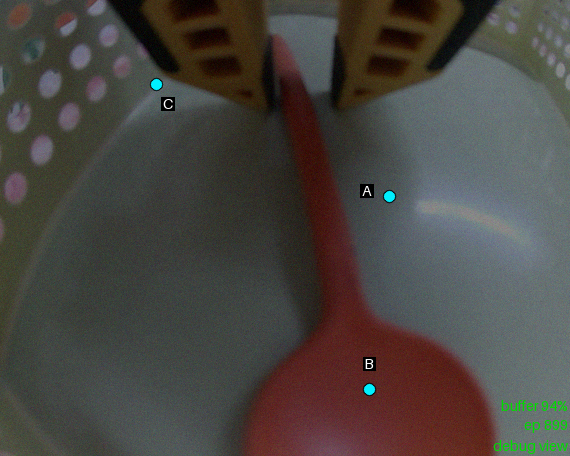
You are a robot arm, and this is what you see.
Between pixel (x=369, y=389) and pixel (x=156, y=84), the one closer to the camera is pixel (x=369, y=389).
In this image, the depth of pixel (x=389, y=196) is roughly 6.8 centimeters.
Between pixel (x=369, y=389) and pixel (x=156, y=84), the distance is 13.0 centimeters.
